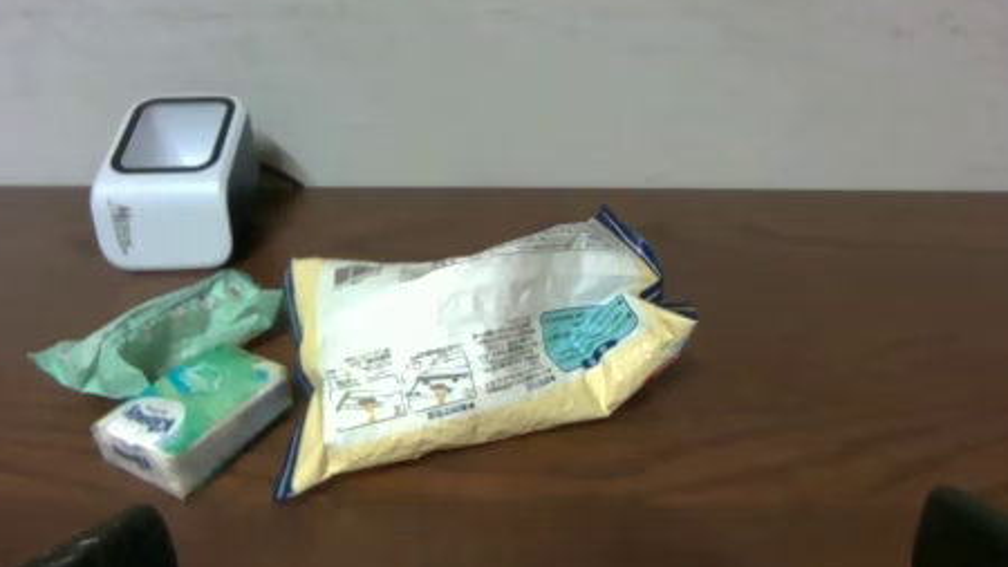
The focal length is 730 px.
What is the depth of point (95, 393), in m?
0.352
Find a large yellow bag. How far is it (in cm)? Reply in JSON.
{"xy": [489, 346], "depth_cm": 33.2}
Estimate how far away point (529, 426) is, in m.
0.339
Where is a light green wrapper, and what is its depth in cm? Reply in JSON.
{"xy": [211, 314], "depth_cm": 39.3}
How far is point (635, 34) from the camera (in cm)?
54.0
